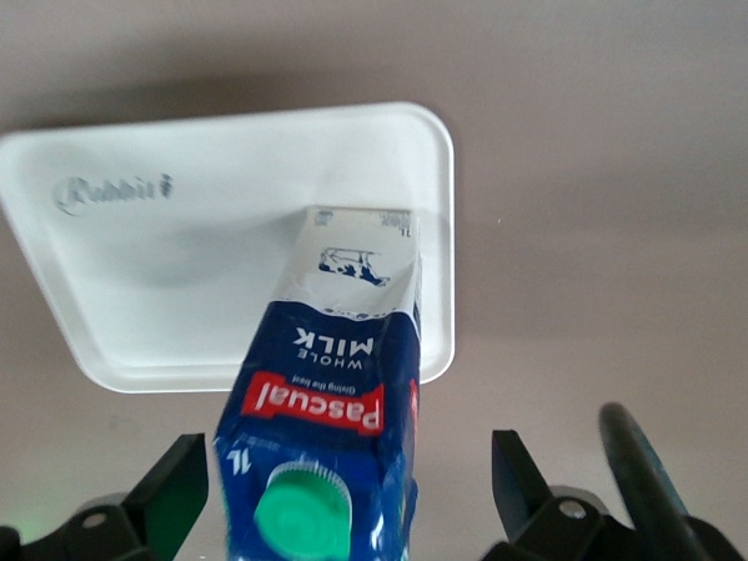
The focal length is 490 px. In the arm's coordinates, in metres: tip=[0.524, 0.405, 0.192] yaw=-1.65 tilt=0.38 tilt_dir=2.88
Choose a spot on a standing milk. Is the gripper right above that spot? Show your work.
Standing milk: pixel (330, 399)
Where the gripper would land: (351, 428)
Gap right in the picture ≈ -0.009 m
Gap up in the picture ≈ 0.000 m
Picture right, in the arm's axes = (cos(yaw), sin(yaw)) = (cos(-1.65), sin(-1.65)) = (-0.079, -0.997)
Picture up, in the arm's axes = (-sin(yaw), cos(yaw)) = (0.997, -0.079)
Move = gap right × picture right + gap up × picture up = -0.009 × (-0.079, -0.997) + 0.000 × (0.997, -0.079) = (0.001, 0.009) m
Target = tip + move = (0.524, 0.405) + (0.001, 0.009) = (0.525, 0.414) m
Length of the move = √(0.001² + 0.009²) = 0.009 m
Lined up (within 0.02 m)? 0.009 < 0.02, so yes
